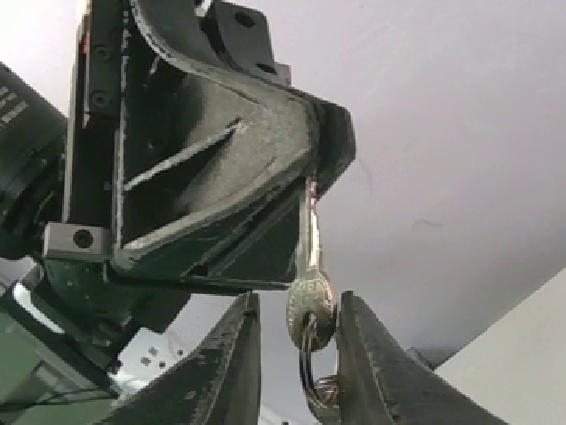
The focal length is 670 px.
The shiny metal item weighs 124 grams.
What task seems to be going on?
A shiny metal item seems to be being passed between two robot grippers.
Is point (x=112, y=101) more in the foreground than point (x=546, y=41)? True or false?
true
What distance separates the spot at (x=311, y=287) from the camera? I need it in millimetres. Leave out the unit.
139
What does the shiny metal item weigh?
The shiny metal item weighs 124 grams.
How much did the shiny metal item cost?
Can't tell from the photo.
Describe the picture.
Close up, a shiny, curved metal item sits between dark gripper fingers below a large black mechanical part, with a pale surface behind.
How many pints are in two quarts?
Four pints
